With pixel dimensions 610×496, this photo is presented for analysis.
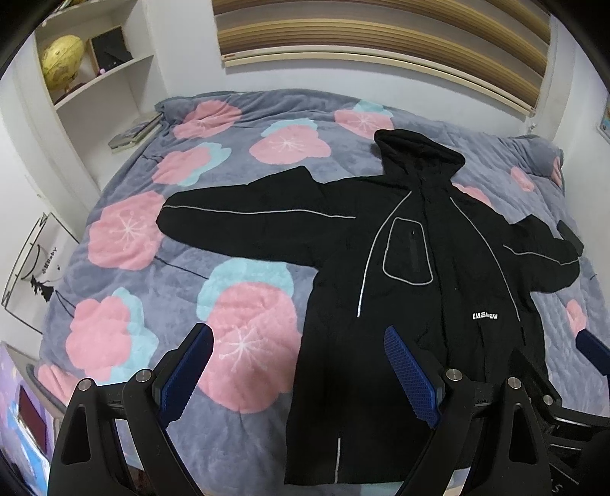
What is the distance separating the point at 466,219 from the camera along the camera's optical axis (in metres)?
0.48

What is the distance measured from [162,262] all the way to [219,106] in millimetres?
712

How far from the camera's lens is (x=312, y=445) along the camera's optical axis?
247mm

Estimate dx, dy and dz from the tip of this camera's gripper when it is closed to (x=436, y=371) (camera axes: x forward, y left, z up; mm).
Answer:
(-60, -52, -8)

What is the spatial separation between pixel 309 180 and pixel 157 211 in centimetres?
40.7

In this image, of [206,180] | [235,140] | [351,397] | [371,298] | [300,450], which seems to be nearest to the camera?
[300,450]

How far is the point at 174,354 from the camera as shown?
0.08 meters

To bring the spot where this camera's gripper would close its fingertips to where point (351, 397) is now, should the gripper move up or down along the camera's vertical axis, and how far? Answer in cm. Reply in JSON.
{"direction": "down", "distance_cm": 16.5}

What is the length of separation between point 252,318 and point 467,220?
546mm

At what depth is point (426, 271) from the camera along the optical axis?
0.41 metres

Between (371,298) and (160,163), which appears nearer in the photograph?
(371,298)

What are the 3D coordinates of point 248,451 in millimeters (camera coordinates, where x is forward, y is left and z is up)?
(256, 77, -285)

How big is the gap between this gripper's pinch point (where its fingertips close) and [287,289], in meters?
0.29

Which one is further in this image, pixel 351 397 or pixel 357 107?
pixel 357 107

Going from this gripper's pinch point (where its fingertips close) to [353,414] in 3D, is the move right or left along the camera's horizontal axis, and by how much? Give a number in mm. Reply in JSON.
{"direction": "right", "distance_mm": 77}

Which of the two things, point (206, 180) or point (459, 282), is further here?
point (206, 180)

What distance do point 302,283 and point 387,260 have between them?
0.548 ft

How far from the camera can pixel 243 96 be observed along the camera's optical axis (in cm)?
76.5

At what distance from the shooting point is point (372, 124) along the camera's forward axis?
704 mm

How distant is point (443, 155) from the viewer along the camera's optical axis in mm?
554

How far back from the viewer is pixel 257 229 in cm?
46.5

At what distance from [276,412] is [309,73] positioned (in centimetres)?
103.4

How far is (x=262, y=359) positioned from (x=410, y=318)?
25.4 centimetres

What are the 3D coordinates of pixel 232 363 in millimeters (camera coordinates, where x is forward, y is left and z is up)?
(341, 109, -168)

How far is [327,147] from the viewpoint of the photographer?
646 millimetres

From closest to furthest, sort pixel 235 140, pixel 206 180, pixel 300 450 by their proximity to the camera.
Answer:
pixel 300 450, pixel 206 180, pixel 235 140

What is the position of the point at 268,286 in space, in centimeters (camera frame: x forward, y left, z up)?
(41.9, 5.7, -5.0)
